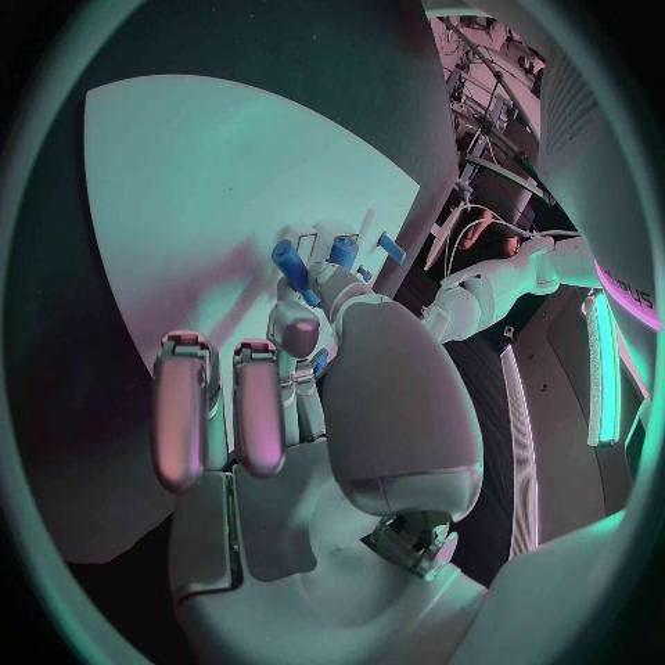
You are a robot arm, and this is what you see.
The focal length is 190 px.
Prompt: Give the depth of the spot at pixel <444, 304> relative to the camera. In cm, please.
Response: around 32.2 cm

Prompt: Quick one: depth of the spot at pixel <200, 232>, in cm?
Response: around 7.6 cm

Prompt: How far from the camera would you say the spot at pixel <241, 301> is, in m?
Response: around 0.129 m

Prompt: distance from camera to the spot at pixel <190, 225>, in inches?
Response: around 2.8 in

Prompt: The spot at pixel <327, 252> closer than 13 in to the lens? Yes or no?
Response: yes

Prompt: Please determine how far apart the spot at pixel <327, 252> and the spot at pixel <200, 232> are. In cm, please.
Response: around 9.9 cm

